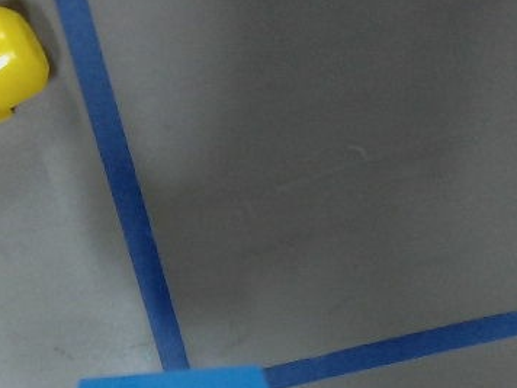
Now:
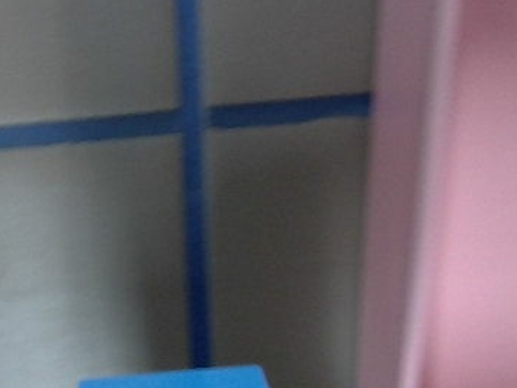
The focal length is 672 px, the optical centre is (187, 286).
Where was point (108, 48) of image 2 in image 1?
out of view
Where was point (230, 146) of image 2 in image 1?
out of view
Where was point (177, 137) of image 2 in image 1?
out of view
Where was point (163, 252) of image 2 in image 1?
out of view
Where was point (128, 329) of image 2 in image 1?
out of view
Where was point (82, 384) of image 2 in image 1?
moved
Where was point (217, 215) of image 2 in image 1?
out of view
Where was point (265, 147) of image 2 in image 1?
out of view
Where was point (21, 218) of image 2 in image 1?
out of view
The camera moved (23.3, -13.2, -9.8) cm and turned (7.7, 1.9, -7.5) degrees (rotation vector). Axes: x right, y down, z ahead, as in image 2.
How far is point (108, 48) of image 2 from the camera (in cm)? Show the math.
Same point in image 1: out of view, so can't triangulate
Depth ≈ 29.1 cm
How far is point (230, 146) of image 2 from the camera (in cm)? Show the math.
Same point in image 1: out of view, so can't triangulate
Depth ≈ 29.8 cm
